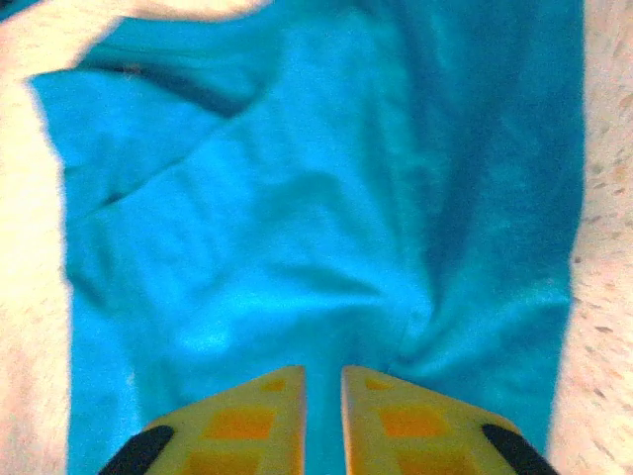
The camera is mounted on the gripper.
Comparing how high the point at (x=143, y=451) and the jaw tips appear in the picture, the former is lower.
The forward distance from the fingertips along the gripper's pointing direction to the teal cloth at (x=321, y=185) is 77 mm.
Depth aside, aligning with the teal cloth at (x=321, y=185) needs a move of 0 mm left and 25 mm up.
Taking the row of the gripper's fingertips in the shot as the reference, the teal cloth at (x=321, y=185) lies above it.
